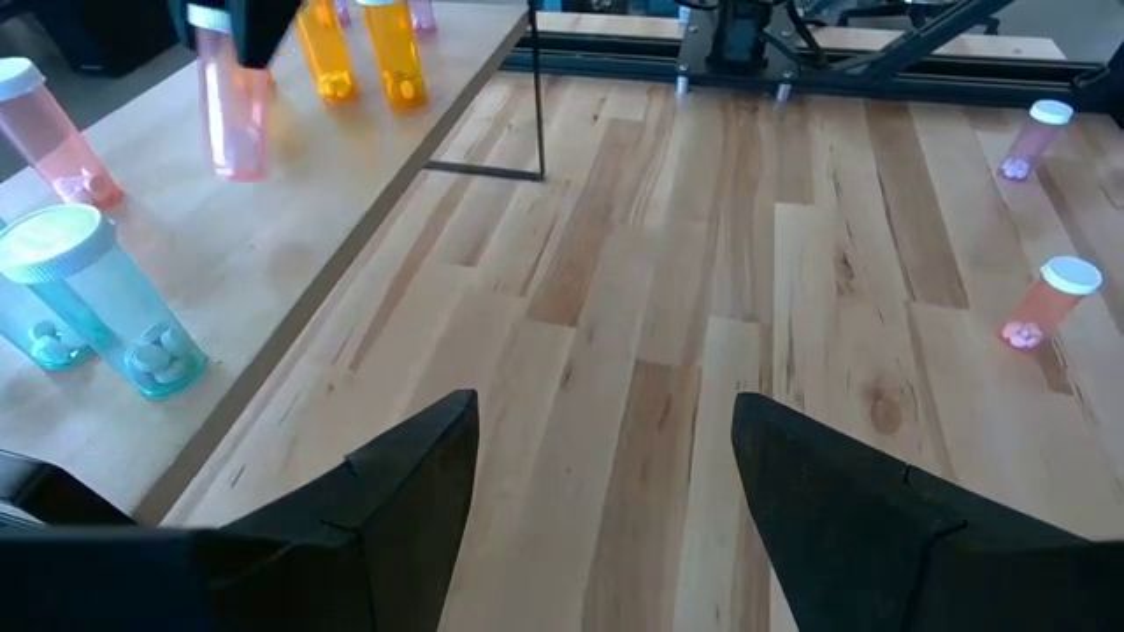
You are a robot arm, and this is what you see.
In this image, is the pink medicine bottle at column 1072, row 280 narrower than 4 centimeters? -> Yep
